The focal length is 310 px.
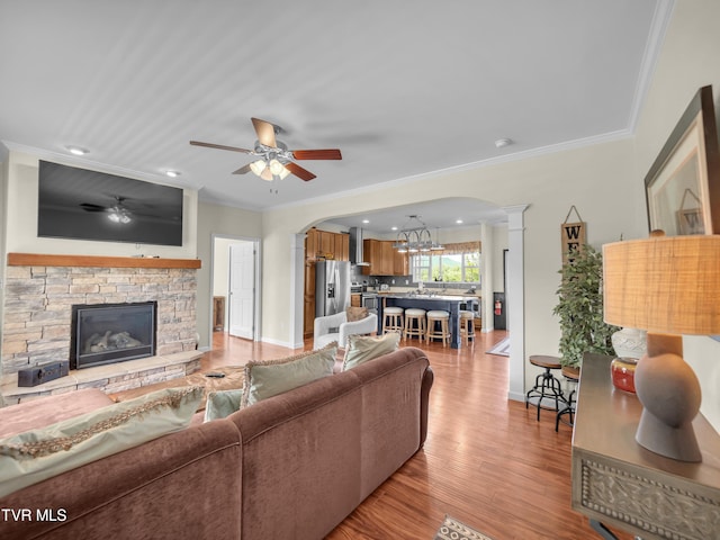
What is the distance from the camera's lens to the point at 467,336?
603cm

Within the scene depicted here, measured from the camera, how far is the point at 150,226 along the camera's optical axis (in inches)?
167

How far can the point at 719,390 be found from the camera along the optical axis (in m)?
1.11

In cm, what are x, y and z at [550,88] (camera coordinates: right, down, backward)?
(140, -133, -226)

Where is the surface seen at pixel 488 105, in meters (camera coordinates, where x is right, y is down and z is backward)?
(1.03, -1.32, -2.47)

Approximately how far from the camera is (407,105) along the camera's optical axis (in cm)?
248

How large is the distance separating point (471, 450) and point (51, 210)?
4992 mm

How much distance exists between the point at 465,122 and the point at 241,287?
18.0ft

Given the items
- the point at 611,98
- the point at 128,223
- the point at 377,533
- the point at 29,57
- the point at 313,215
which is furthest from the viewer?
the point at 313,215

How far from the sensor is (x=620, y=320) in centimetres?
91

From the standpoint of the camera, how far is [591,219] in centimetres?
302

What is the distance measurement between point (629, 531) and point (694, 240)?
0.78 metres

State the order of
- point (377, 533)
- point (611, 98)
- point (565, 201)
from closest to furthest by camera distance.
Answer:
point (377, 533), point (611, 98), point (565, 201)

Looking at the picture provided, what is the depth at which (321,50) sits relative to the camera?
1.88 m

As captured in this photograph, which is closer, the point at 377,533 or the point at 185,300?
the point at 377,533

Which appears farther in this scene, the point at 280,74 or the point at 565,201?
the point at 565,201

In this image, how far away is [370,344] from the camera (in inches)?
86.1

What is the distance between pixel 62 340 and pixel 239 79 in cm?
362

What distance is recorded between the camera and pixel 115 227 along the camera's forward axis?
398 centimetres

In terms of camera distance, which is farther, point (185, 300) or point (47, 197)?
point (185, 300)

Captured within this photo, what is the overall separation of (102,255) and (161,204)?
0.98 m

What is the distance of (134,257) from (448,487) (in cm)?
442

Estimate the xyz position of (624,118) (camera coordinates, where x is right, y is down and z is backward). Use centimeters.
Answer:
(228, -130, -265)
